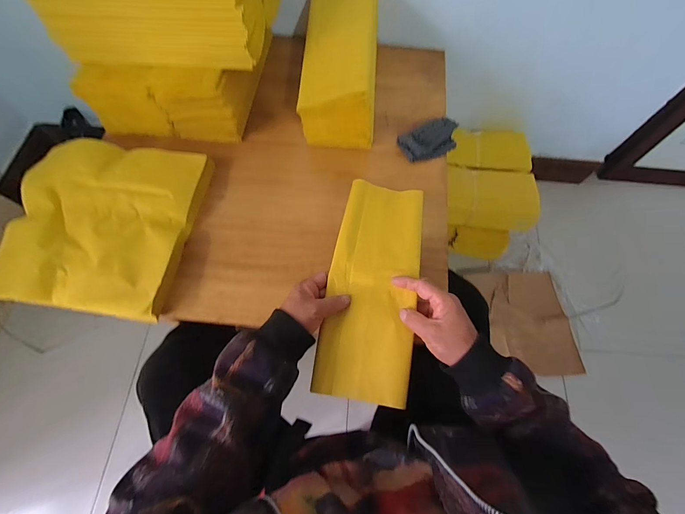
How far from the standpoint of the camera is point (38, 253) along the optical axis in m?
0.495

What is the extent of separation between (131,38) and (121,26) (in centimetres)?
1.7

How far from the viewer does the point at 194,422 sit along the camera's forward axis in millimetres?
322

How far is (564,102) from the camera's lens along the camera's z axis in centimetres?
98.3

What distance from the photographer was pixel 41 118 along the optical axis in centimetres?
111.4

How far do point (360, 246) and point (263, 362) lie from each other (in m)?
0.196

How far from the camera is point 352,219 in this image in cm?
48.0

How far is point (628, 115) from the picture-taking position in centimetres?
87.5

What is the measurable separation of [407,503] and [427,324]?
16.6 centimetres

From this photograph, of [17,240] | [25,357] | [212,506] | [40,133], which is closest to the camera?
[212,506]

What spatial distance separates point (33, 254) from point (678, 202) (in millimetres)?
1722

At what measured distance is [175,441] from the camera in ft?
1.024

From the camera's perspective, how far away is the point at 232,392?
1.099 feet

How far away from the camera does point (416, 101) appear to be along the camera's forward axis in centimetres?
66.9

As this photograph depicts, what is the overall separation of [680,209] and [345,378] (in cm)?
138.2

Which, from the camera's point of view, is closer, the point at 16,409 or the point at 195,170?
the point at 195,170

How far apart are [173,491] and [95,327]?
0.907m

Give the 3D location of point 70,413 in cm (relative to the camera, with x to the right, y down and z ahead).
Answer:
(-81.8, 46.9, 101.2)

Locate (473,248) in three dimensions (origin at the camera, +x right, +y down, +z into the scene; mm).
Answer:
(376, -25, 906)

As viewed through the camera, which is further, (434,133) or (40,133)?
(40,133)

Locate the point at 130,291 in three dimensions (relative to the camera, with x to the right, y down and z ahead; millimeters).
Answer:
(-306, 50, 479)

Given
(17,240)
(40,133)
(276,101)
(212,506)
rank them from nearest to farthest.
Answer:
(212,506) → (17,240) → (276,101) → (40,133)

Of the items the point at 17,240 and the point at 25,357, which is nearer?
the point at 17,240
